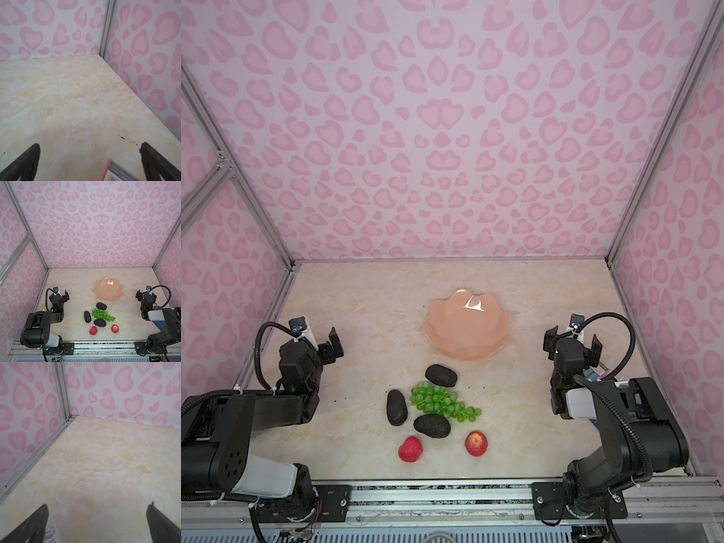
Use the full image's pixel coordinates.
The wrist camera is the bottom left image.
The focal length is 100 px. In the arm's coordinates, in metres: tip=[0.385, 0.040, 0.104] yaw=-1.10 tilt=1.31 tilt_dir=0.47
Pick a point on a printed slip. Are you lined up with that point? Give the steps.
Printed slip: at (51, 532)
Spot straight below the gripper: (95, 536)
Error right in the picture ≈ -0.066 m
Error up in the picture ≈ 0.003 m
Picture right, in the arm's axes = (cos(yaw), sin(yaw)) = (cos(-1.10), sin(-1.10)) = (0.454, -0.891)
Picture up, in the arm's axes = (-sin(yaw), cos(yaw)) = (0.891, 0.454)
Move = error right × picture right + error up × picture up = -0.066 × (0.454, -0.891) + 0.003 × (0.891, 0.454) = (-0.027, 0.060) m
Goal = tip + move = (0.385, 0.040) + (-0.027, 0.060) = (0.358, 0.100) m
Distance to move = √((-0.027)² + 0.060²) = 0.066 m
Lined up (within 0.02 m)? 0.066 ≥ 0.02, so no
